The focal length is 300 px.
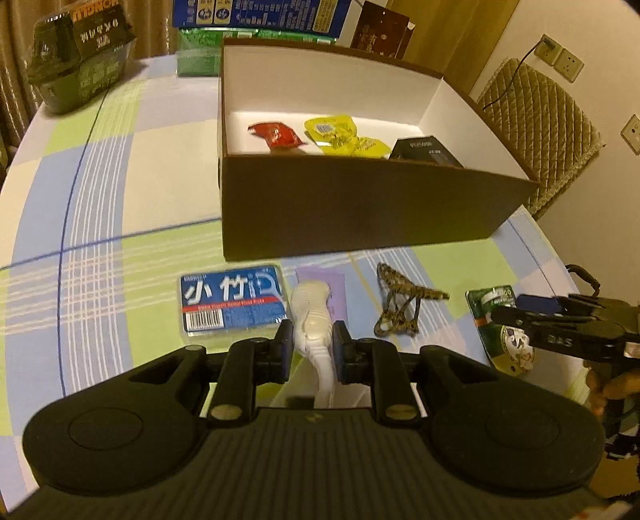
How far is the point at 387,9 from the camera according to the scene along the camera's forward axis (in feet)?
1.363

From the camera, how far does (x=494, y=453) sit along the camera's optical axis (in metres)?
0.041

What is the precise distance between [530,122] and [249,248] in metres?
0.926

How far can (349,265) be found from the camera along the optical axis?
0.952 ft

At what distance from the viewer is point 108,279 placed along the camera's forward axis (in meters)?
0.220

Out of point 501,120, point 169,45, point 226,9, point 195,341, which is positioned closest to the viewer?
point 195,341

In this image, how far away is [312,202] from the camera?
0.217 metres

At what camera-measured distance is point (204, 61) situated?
39.3 cm

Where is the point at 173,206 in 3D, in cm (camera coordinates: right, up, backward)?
(-14.5, 5.0, -27.7)

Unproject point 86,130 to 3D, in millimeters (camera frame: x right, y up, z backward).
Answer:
(-326, 179, -305)

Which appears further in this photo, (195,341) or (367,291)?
(367,291)

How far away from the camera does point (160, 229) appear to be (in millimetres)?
260

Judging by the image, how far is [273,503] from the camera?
0.036 m

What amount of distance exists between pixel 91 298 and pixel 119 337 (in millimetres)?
48

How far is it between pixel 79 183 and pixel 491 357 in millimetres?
495

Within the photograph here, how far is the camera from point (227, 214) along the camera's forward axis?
20.6 centimetres

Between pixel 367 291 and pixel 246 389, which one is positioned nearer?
pixel 246 389

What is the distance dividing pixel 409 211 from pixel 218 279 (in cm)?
17.4

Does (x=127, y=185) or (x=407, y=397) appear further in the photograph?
(x=127, y=185)

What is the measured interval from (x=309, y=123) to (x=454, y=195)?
21.9 cm

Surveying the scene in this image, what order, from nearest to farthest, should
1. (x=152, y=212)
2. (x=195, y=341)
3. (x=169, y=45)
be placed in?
(x=195, y=341), (x=152, y=212), (x=169, y=45)

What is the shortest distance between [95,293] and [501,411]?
0.285 meters

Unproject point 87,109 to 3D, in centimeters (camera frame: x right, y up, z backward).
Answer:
(-36.3, 23.5, -32.8)
